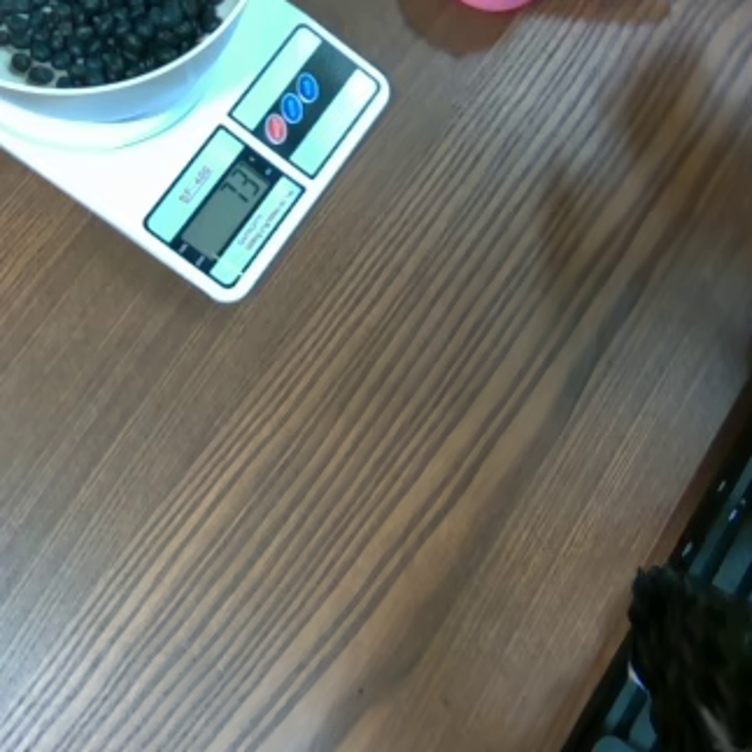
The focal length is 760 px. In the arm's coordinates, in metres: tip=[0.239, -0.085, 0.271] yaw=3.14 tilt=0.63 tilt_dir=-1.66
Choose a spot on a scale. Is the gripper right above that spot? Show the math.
Scale: at (201, 178)
Spot straight below the gripper: (262, 498)
Offset right in the picture ≈ -0.033 m
Offset up in the picture ≈ 0.158 m
Picture right, in the arm's axes = (cos(yaw), sin(yaw)) = (cos(3.14), sin(3.14)) = (-1.000, 0.002)
Picture up, in the arm's axes = (-sin(yaw), cos(yaw)) = (-0.002, -1.000)
Move = offset right · picture right + offset up · picture up = -0.033 · (-1.000, 0.002) + 0.158 · (-0.002, -1.000) = (0.033, -0.158) m
Goal = tip + move = (0.239, -0.085) + (0.033, -0.158) = (0.272, -0.243) m
Length of the move = √(0.033² + (-0.158)²) = 0.161 m
Lined up (within 0.02 m)? 0.161 ≥ 0.02, so no
